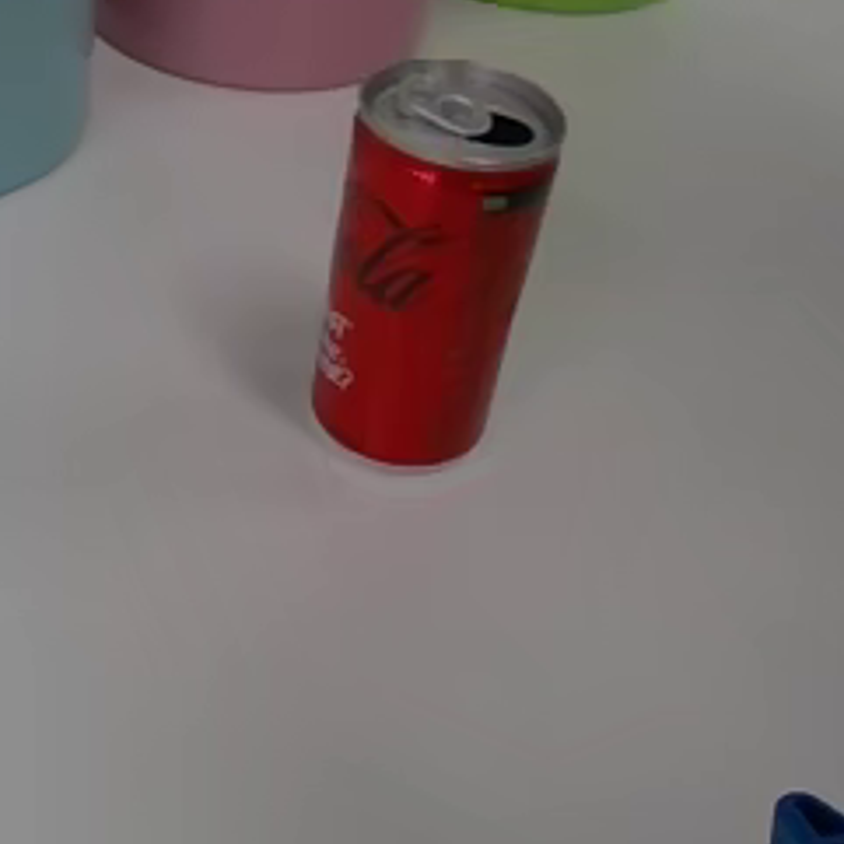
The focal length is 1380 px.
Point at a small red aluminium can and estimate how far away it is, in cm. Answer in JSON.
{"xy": [429, 264], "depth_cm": 34.4}
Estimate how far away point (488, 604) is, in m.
0.358
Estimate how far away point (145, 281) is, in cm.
45.5
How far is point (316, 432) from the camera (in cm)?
40.3
